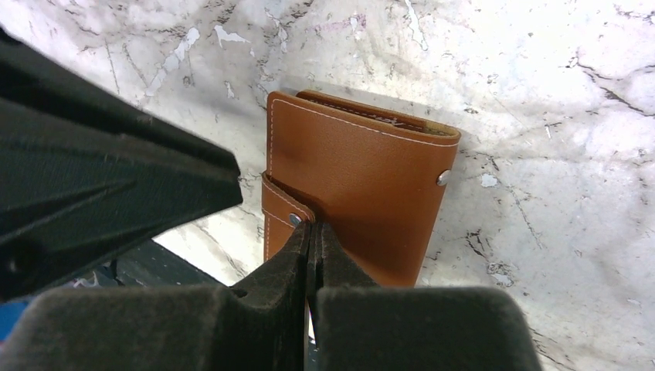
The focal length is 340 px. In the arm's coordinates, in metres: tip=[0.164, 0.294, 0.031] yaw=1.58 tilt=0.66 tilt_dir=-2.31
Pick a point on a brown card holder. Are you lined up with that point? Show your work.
Brown card holder: pixel (360, 158)
Going straight down, the gripper lands at: (337, 208)
Gap right in the image ≈ 0.019 m
Gap up in the image ≈ 0.036 m
Image right, in the arm's axes = (cos(yaw), sin(yaw)) = (cos(1.58), sin(1.58)) = (-0.009, 1.000)
Image up, in the arm's axes = (-sin(yaw), cos(yaw)) = (-1.000, -0.009)
Move = gap right * image right + gap up * image up = 0.019 * (-0.009, 1.000) + 0.036 * (-1.000, -0.009) = (-0.036, 0.019) m
Goal = tip + move = (0.164, 0.294) + (-0.036, 0.019) = (0.128, 0.313) m
Distance to move = sqrt((-0.036)^2 + 0.019^2) = 0.041 m
Lined up (within 0.02 m)? 0.041 >= 0.02, so no
